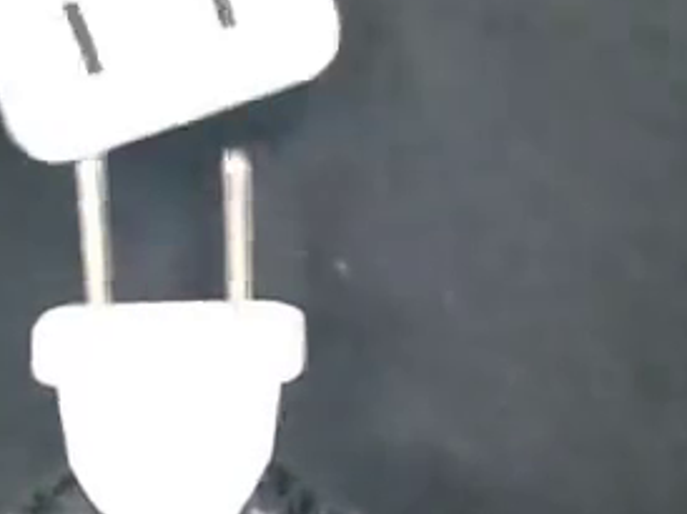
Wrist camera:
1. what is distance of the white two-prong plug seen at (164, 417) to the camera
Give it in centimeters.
About 10.7 cm
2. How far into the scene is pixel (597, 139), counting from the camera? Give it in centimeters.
About 12.6 cm
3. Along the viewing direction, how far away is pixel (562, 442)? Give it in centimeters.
About 13.5 cm
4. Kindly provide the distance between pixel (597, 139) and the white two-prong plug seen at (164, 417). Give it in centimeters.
About 5.6 cm
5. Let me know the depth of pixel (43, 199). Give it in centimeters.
About 12.0 cm
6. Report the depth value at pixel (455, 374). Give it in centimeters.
About 13.1 cm
